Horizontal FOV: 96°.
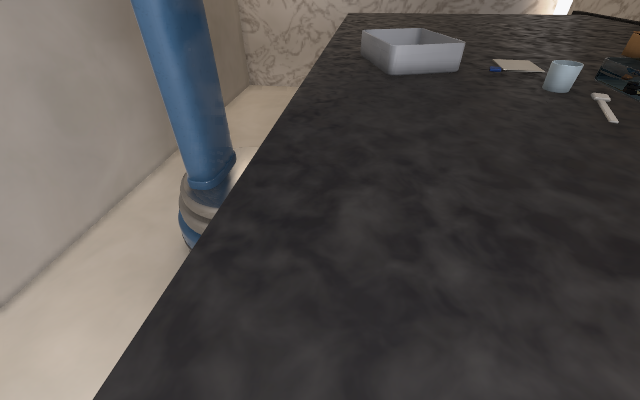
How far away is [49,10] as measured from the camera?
117.3 cm

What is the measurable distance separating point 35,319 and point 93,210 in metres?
0.554

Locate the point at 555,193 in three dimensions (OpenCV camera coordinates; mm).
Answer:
(278, -8, 345)

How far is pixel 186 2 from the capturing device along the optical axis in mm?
890

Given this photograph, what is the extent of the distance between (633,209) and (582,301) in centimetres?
17.7

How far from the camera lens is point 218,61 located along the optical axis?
2.546 meters

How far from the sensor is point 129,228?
4.714ft

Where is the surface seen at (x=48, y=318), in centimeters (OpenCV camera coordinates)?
(-98.8, 43.1, 106.2)

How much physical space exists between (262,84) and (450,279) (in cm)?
339.4

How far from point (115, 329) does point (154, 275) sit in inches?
9.25

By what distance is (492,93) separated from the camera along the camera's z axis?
2.071 ft

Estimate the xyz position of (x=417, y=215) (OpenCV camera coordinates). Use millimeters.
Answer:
(105, 17, 314)

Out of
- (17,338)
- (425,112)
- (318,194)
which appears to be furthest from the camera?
(17,338)

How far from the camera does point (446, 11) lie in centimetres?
262.1

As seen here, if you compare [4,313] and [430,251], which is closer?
[430,251]

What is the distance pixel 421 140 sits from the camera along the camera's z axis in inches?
17.93

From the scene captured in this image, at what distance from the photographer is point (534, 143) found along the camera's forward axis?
446 millimetres

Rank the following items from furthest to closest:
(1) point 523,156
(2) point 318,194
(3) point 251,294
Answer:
(1) point 523,156, (2) point 318,194, (3) point 251,294

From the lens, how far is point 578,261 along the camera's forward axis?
10.37 inches

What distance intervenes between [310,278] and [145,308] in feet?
3.652

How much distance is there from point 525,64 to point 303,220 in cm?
86.3

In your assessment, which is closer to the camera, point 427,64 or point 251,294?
point 251,294

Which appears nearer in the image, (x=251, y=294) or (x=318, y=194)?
(x=251, y=294)
